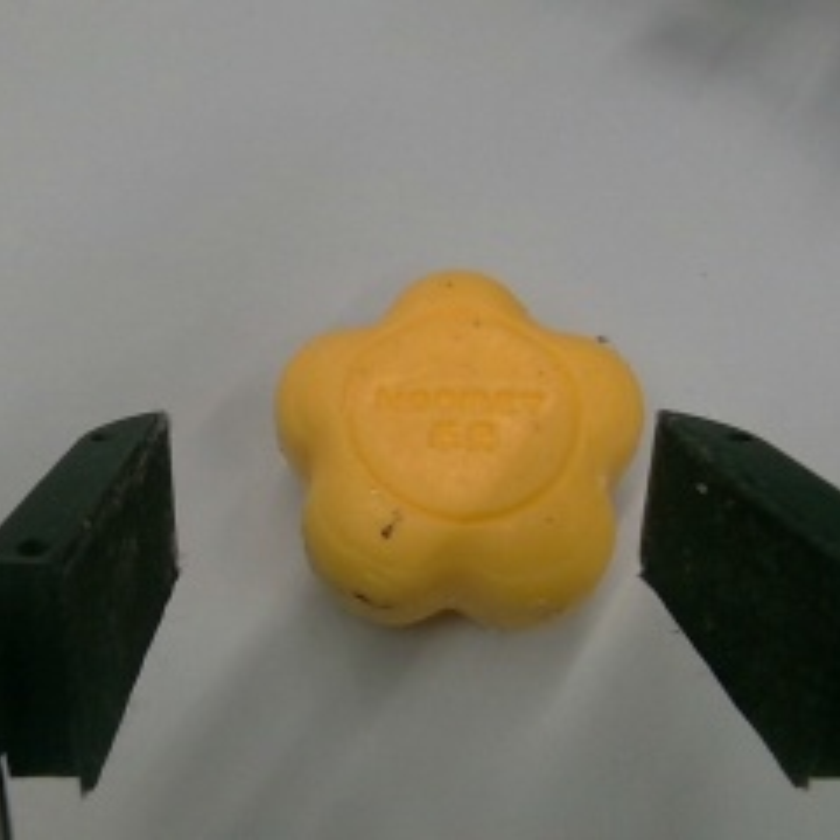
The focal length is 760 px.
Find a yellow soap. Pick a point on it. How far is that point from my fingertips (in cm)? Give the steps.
Where the fingertips would meet: at (394, 470), depth ≈ 11.4 cm
Yellow soap: at (460, 414), depth ≈ 12.6 cm
Ahead = object depth − fingertip depth = 12.6 − 11.4 = 1.2 cm
Right of the fingertips ≈ 1.2 cm
Down from the fingertips ≈ -0.8 cm
Total distance = √(ahead² + right² + down²) = √(1.2² + 1.2² + (-0.8)²) = 1.9 cm
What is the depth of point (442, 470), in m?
0.122
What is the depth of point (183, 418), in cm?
16.9
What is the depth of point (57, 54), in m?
0.227
